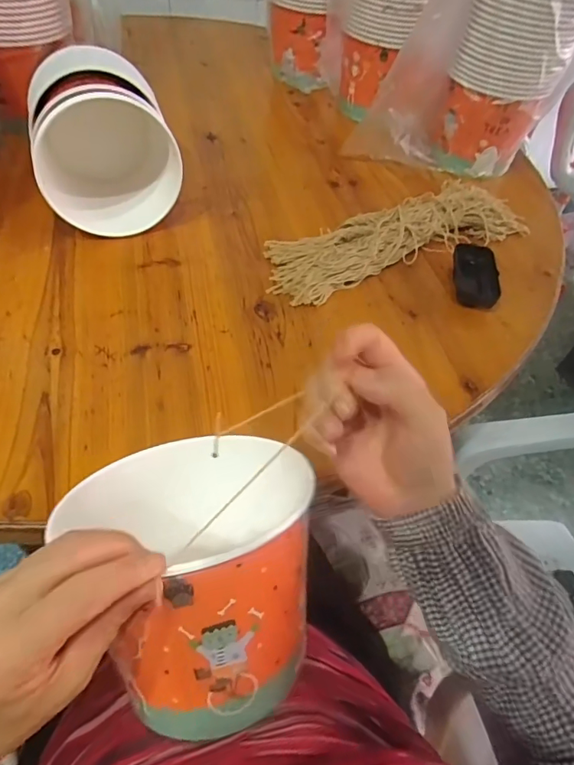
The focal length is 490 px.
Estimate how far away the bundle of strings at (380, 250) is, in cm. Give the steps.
Opposite edges: (270, 282), (505, 202)
Physical size ≈ 33.7 cm
Size in the image = √((505 - 270)² + (282 - 202)²) = 248 px
Distance from the camera = focal length × physical size / size in the image = 490 × 33.7 / 248 = 66.6 cm
